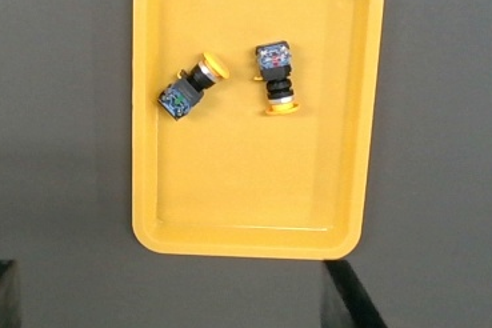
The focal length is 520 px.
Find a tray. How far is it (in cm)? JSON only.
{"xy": [234, 180], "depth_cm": 61.8}
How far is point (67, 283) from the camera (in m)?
0.66
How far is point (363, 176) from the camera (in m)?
0.59
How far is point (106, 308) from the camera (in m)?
0.66
